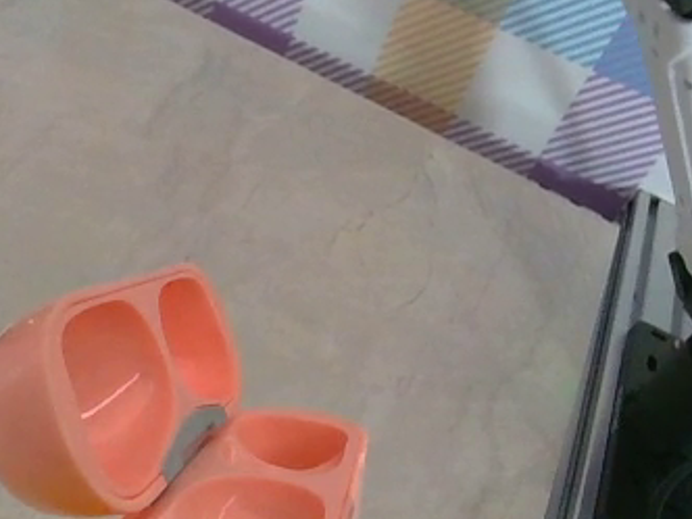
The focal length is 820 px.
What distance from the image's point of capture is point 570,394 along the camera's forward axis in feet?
1.731

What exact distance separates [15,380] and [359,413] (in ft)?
1.279

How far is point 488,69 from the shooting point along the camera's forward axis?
0.781 meters

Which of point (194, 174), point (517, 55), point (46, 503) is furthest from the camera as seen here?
point (517, 55)

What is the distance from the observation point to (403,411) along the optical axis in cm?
46.2

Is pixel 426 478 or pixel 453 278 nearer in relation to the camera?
pixel 426 478

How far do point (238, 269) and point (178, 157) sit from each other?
0.385 ft

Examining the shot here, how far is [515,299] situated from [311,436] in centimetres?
49.4

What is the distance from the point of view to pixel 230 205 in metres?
0.551

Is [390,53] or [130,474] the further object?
[390,53]

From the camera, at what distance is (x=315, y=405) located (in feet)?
1.448

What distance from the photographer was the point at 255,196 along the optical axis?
57.1 centimetres

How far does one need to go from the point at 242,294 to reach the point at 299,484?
1.332 ft

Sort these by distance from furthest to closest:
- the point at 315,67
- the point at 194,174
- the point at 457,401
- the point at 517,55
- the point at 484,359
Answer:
the point at 315,67, the point at 517,55, the point at 194,174, the point at 484,359, the point at 457,401

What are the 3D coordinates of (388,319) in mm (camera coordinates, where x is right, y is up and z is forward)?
(25, -38, 518)

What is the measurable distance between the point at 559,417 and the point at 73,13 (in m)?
0.500

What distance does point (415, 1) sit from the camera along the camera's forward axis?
772 mm

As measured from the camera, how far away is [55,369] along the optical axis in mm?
66

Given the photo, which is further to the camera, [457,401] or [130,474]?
[457,401]

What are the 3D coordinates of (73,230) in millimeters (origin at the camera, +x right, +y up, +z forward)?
(-164, 18, 477)

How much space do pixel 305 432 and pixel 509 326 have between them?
468 mm

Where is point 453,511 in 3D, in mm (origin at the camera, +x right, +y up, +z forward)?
(54, -128, 420)

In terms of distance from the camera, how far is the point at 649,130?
0.761 m
